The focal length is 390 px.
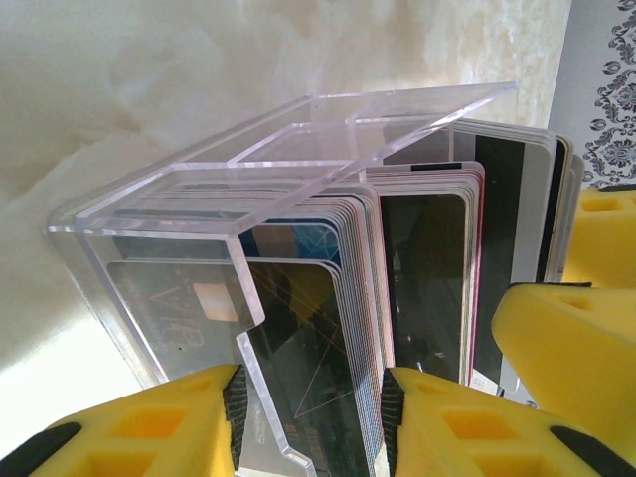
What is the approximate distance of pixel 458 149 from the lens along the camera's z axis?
0.102 m

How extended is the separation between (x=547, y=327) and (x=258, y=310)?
2.32 inches

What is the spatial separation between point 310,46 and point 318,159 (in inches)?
2.58

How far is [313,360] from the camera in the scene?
0.295 ft

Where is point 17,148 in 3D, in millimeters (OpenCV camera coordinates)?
(-61, -19, 80)

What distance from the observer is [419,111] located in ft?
0.358

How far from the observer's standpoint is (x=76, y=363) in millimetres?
99

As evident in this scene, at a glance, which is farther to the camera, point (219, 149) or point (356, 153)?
point (219, 149)

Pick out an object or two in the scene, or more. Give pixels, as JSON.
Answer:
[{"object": "clear box", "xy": [179, 248]}]

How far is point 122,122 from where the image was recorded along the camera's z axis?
0.095m

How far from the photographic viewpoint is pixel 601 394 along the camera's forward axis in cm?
7.0

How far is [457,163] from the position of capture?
0.099m

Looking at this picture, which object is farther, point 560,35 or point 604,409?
point 560,35

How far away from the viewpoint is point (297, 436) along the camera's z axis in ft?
0.351

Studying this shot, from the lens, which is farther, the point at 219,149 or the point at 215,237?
the point at 219,149

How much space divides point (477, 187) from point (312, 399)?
0.067 m

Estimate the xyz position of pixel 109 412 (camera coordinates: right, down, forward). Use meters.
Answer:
(-0.035, 0.029, 0.067)

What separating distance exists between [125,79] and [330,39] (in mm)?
80
